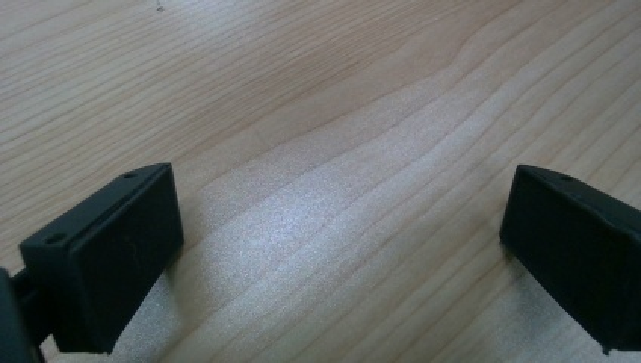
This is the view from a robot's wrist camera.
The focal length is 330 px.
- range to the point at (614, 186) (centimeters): 11
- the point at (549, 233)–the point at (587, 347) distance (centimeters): 4
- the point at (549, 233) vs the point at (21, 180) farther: point at (21, 180)
